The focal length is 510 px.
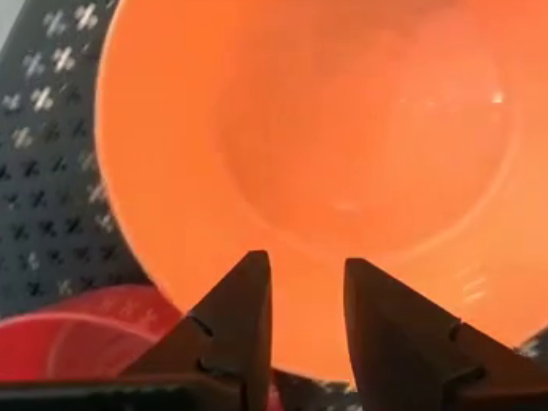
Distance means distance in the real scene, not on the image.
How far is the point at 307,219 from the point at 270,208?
13 mm

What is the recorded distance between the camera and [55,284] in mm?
189

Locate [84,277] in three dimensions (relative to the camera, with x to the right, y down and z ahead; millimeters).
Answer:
(-70, 26, 186)

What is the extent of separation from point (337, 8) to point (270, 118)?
3.7cm

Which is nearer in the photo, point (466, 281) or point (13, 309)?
point (466, 281)

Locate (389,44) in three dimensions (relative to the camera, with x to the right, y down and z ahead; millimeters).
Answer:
(33, -46, 146)

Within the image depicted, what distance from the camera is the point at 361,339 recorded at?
0.090 meters

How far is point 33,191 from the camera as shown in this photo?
0.584 feet

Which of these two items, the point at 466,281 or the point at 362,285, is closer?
the point at 362,285

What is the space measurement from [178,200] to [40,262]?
0.082m

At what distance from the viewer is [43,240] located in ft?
0.602

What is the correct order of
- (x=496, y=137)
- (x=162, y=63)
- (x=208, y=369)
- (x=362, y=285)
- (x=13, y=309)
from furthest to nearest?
(x=13, y=309) → (x=496, y=137) → (x=162, y=63) → (x=362, y=285) → (x=208, y=369)

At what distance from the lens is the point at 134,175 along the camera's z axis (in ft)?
0.406

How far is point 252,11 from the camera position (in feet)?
0.456

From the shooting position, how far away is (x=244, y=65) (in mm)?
147

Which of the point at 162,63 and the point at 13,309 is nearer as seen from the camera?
the point at 162,63

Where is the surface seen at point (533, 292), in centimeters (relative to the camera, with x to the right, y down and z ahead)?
(6.3, 2.1, 12.6)

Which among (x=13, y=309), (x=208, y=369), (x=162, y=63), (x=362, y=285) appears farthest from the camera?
(x=13, y=309)

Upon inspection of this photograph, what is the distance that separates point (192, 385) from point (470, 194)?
0.436 feet

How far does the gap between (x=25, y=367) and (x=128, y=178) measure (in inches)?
4.27

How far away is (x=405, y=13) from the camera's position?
0.141 meters

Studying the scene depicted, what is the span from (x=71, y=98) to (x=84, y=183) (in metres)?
0.029

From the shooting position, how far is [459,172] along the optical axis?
152mm
